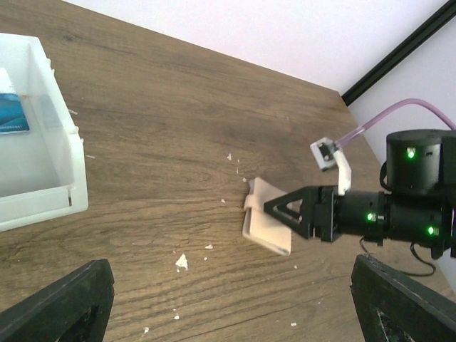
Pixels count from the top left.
<question>Would the centre of the photo get closer to the white bin at pixel [26, 199] if the white bin at pixel [26, 199] were nudged slightly rightward?</question>
<answer>yes</answer>
<question>If someone said the camera shows the bluish credit card at pixel [13, 120] on the gripper's left, would you agree or disagree?</question>
<answer>agree</answer>
<question>Which side of centre would the bluish credit card at pixel [13, 120] appear on in a copy of this photo wrongly mirrored left-to-right twice, left or right?</question>
<answer>left</answer>
